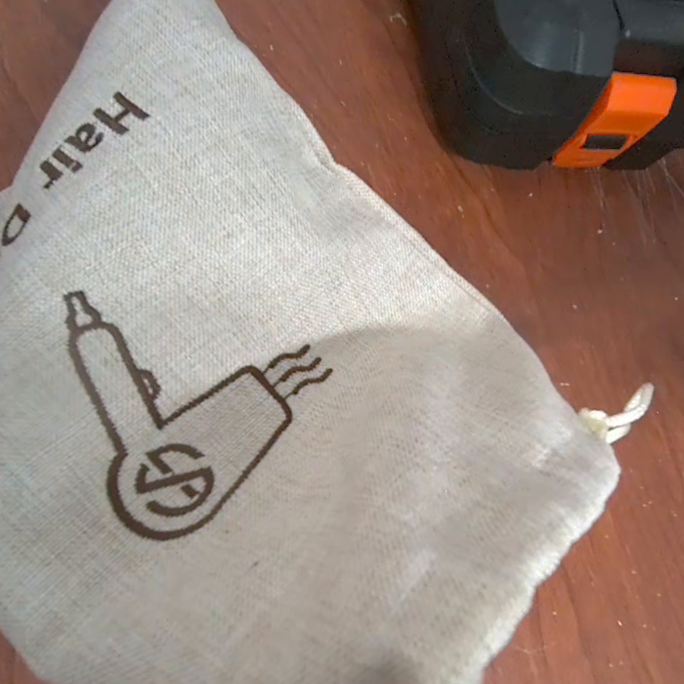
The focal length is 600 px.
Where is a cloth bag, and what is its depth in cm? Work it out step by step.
Position in the image: (168, 397)
Edges: (9, 637), (407, 226)
Apparent size = √((407 − 9)² + (637 − 226)²) = 572 px
Real size ≈ 15.0 cm
Depth = focal length × real size ÷ apparent size = 600 × 15.0 ÷ 572 = 15.7 cm
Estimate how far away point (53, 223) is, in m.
0.166
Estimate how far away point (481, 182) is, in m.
0.297
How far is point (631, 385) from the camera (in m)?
0.304
